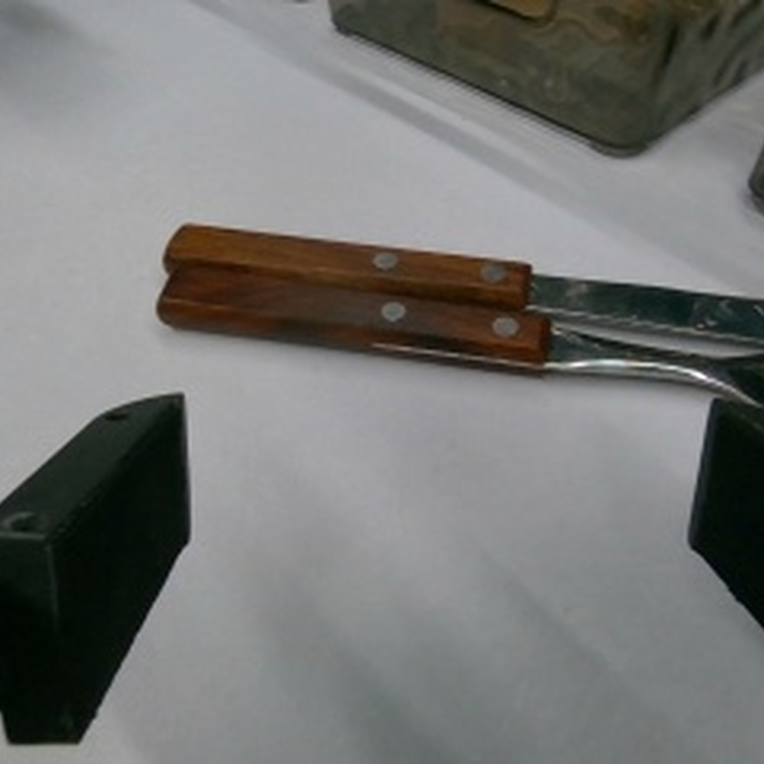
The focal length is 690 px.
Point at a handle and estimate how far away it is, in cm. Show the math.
Pixel: (240, 304)
Endpoints: (162, 292), (547, 347)
Size in pixels = √((547 - 162)² + (347 - 292)²) = 389 px
Real size ≈ 9.5 cm
Depth = focal length × real size / size in pixels = 690 × 9.5 / 389 = 16.9 cm
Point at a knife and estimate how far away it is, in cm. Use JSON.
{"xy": [440, 278], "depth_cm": 17.0}
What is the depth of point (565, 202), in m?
0.201
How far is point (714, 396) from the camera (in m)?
0.154
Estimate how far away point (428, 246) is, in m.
0.193
